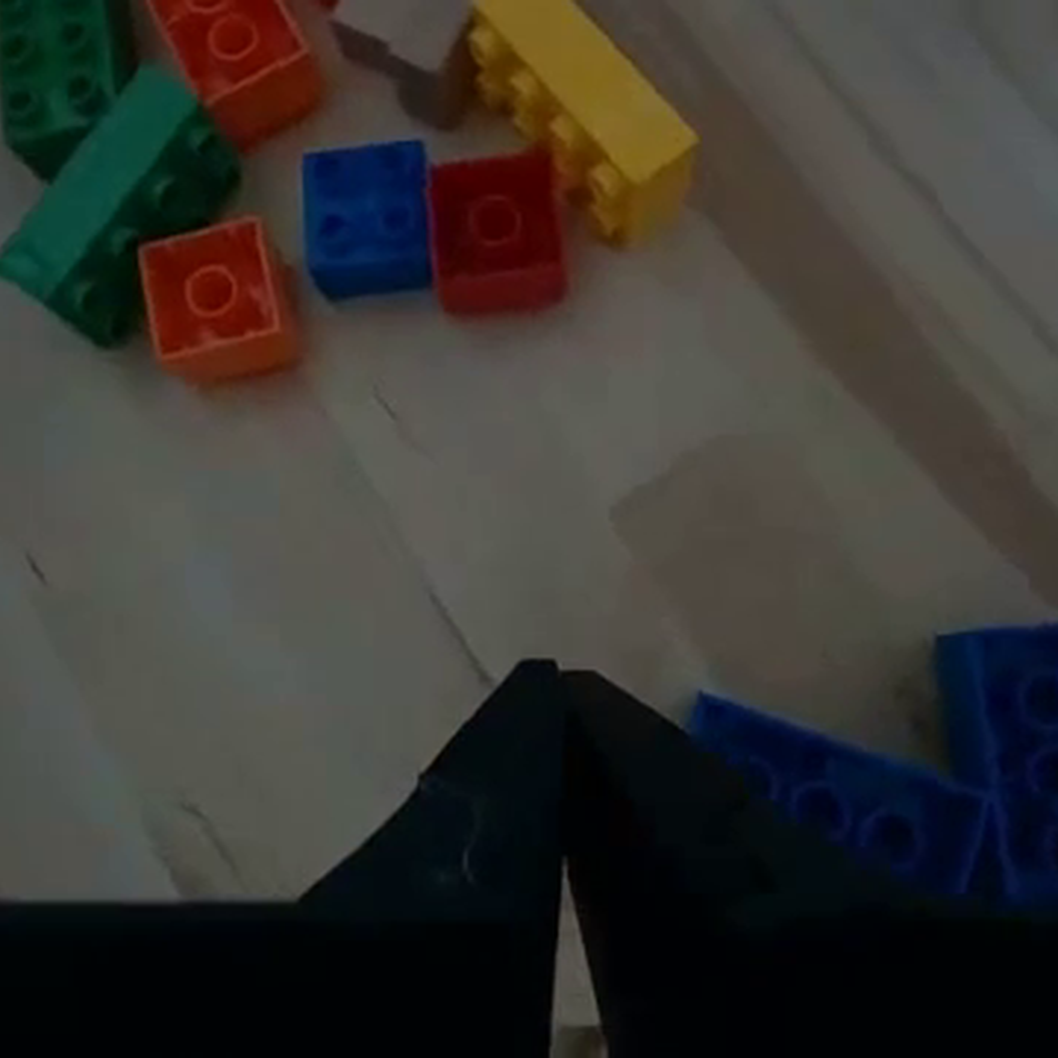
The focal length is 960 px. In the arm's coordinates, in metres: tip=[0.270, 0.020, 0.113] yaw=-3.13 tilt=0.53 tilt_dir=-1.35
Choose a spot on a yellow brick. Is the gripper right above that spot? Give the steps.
Yellow brick: at (562, 77)
Where the gripper would land: (584, 694)
Error right in the image ≈ -0.002 m
Error up in the image ≈ 0.145 m
Image right, in the arm's axes = (cos(yaw), sin(yaw)) = (cos(-3.13), sin(-3.13)) = (-1.000, -0.012)
Image up, in the arm's axes = (-sin(yaw), cos(yaw)) = (0.012, -1.000)
Move = error right · image right + error up · image up = -0.002 · (-1.000, -0.012) + 0.145 · (0.012, -1.000) = (0.004, -0.145) m
Target = tip + move = (0.270, 0.020) + (0.004, -0.145) = (0.274, -0.125) m
Length of the move = √(0.004² + (-0.145)²) = 0.145 m
Lined up (within 0.02 m)? 0.145 ≥ 0.02, so no
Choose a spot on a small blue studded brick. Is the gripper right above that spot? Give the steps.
Small blue studded brick: at (365, 180)
Where the gripper would land: (584, 694)
Error right in the image ≈ -0.053 m
Error up in the image ≈ 0.127 m
Image right, in the arm's axes = (cos(yaw), sin(yaw)) = (cos(-3.13), sin(-3.13)) = (-1.000, -0.012)
Image up, in the arm's axes = (-sin(yaw), cos(yaw)) = (0.012, -1.000)
Move = error right · image right + error up · image up = -0.053 · (-1.000, -0.012) + 0.127 · (0.012, -1.000) = (0.055, -0.126) m
Target = tip + move = (0.270, 0.020) + (0.055, -0.126) = (0.325, -0.106) m
Length of the move = √(0.055² + (-0.126)²) = 0.137 m
Lined up (within 0.02 m)? 0.137 ≥ 0.02, so no
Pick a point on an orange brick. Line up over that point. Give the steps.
Orange brick: at (221, 318)
Where the gripper would land: (584, 694)
Error right in the image ≈ -0.087 m
Error up in the image ≈ 0.091 m
Image right, in the arm's axes = (cos(yaw), sin(yaw)) = (cos(-3.13), sin(-3.13)) = (-1.000, -0.012)
Image up, in the arm's axes = (-sin(yaw), cos(yaw)) = (0.012, -1.000)
Move = error right · image right + error up · image up = -0.087 · (-1.000, -0.012) + 0.091 · (0.012, -1.000) = (0.088, -0.090) m
Target = tip + move = (0.270, 0.020) + (0.088, -0.090) = (0.358, -0.070) m
Length of the move = √(0.088² + (-0.090)²) = 0.126 m
Lined up already (within 0.02 m)? 0.126 ≥ 0.02, so no
